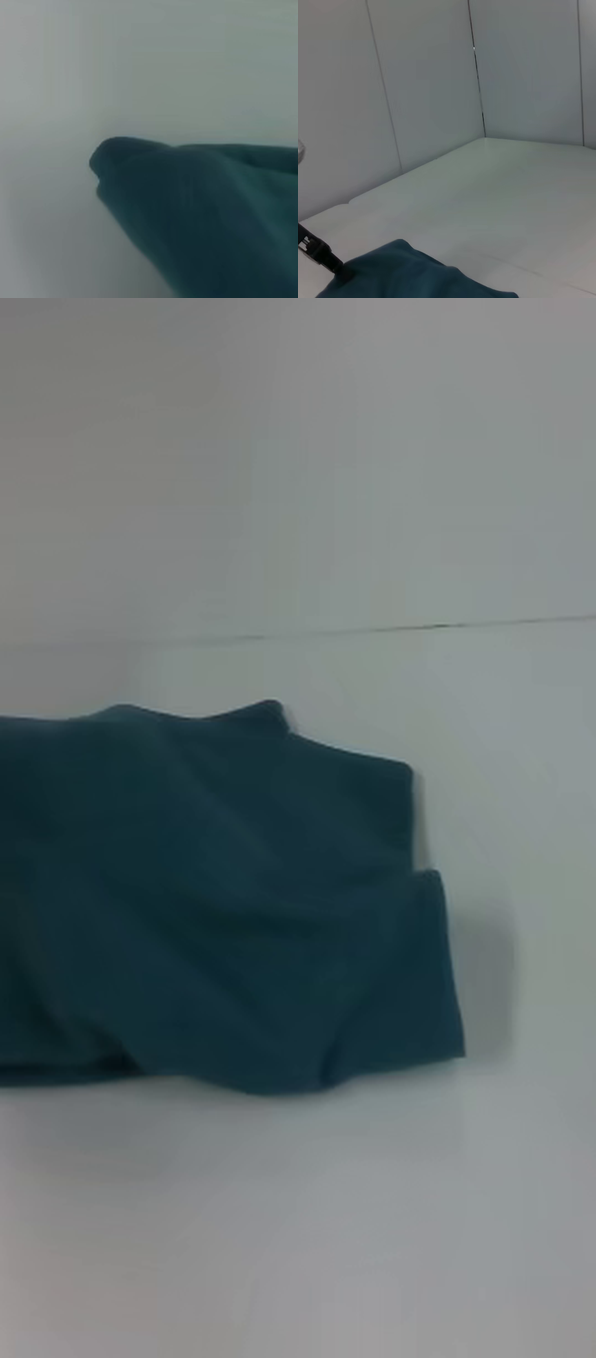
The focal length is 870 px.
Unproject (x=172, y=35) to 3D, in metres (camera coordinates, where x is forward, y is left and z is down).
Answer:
(0.329, -0.009, -0.042)

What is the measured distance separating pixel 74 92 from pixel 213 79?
0.056 meters

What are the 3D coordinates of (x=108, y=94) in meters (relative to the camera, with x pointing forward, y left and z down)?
(0.303, 0.014, -0.019)

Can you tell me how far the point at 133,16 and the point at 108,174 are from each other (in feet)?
0.249

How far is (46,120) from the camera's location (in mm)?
288

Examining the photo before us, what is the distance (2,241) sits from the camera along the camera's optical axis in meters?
0.261

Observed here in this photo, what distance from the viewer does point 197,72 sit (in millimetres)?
324

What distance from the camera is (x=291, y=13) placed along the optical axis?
1.182ft

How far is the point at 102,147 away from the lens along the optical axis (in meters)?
0.285

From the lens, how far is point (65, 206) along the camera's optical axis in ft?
0.898

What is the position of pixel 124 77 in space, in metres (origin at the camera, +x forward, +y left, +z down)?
(0.310, 0.009, -0.025)

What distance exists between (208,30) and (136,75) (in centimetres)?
4.1

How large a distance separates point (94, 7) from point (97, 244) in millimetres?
95

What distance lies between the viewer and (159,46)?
1.060 feet

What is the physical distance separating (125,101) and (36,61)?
0.033m

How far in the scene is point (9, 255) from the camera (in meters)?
0.259

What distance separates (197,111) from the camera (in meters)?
0.314
